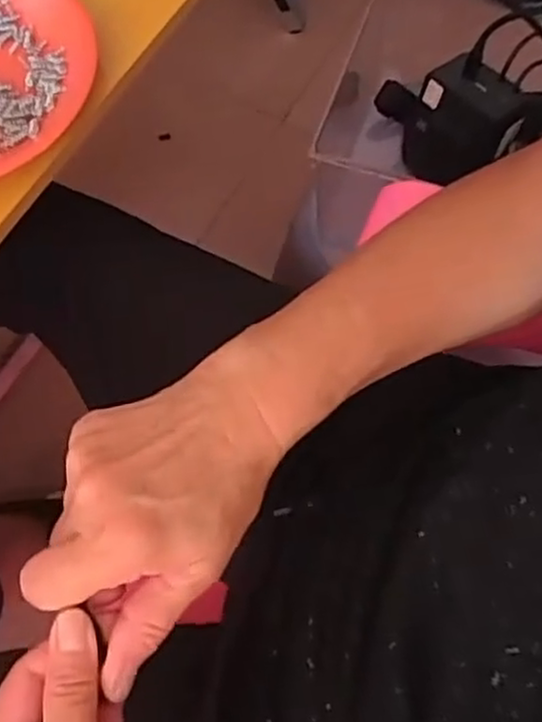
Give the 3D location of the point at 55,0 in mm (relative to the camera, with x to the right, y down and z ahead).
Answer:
(-148, -250, 441)

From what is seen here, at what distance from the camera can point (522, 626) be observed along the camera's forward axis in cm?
28.5

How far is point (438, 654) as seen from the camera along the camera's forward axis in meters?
0.29

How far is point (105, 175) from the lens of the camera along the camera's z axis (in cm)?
94.5

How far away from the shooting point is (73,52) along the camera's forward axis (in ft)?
1.42

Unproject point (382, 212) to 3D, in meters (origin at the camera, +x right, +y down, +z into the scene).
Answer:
(0.063, -0.093, 0.435)

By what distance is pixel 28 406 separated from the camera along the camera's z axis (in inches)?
32.86

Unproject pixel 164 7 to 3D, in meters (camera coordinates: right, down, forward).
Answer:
(-0.078, -0.258, 0.476)

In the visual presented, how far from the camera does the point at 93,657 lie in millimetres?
291

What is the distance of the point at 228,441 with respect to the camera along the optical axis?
0.31 meters

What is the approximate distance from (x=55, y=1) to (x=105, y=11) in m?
0.04

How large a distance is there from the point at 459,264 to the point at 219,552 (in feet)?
0.56

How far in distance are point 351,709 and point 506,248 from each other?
0.679ft

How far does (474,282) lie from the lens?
0.35 metres

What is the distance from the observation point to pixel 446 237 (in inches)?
13.58
